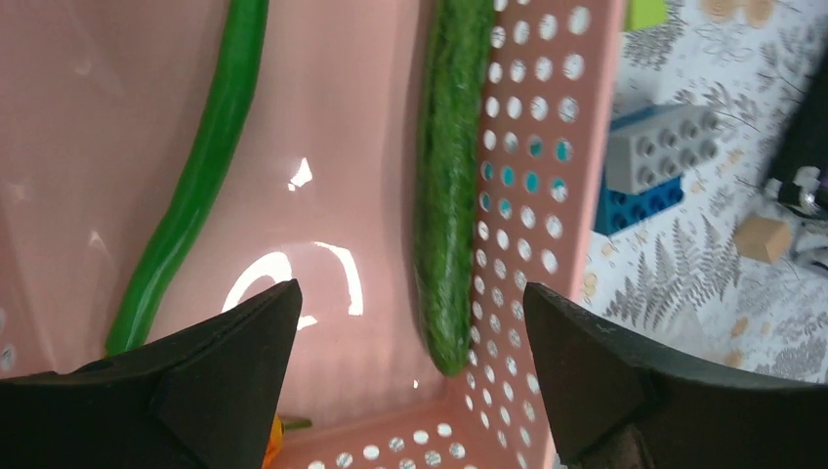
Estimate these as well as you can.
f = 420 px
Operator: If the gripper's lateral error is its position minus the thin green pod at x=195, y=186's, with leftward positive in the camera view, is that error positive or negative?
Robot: Negative.
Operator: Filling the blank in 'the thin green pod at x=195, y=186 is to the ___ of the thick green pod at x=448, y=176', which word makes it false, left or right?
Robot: Right.
